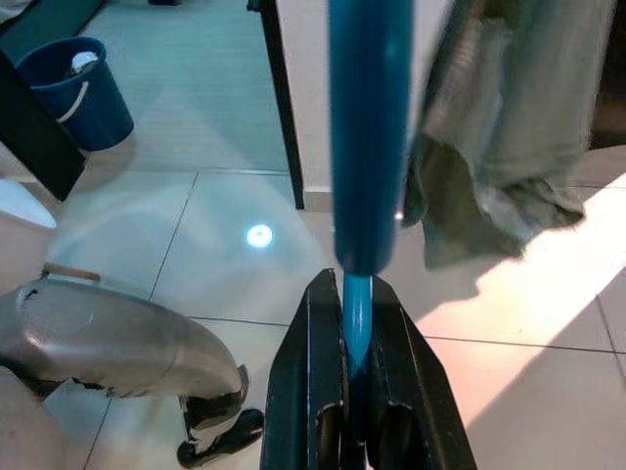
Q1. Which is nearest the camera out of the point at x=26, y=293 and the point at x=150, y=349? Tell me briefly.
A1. The point at x=26, y=293, I think.

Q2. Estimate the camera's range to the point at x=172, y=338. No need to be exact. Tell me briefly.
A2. 401 mm or so.

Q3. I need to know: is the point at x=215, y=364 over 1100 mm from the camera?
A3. No.

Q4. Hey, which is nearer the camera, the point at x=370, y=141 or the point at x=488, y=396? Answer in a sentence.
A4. The closer one is the point at x=370, y=141.

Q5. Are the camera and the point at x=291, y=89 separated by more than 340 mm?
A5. Yes.

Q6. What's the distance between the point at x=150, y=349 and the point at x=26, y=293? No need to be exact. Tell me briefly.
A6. Around 113 mm, point to point.

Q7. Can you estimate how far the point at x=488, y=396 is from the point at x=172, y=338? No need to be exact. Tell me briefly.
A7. Estimated: 685 mm.

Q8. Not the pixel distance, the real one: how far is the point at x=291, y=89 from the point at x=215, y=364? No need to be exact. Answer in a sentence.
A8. I get 555 mm.

